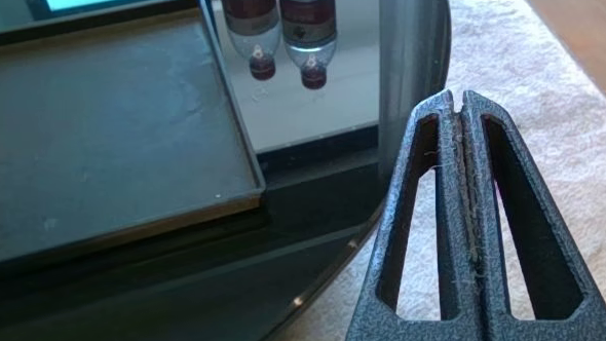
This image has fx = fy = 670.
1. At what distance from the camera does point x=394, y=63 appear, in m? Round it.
Looks like 0.56 m.
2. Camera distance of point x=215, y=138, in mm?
Around 512 mm.
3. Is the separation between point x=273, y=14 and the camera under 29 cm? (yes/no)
No
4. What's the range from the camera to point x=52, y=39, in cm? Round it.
Maybe 60 cm.
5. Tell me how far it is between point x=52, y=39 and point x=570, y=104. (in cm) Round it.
That's roughly 86 cm.
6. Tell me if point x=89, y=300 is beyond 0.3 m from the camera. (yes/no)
Yes
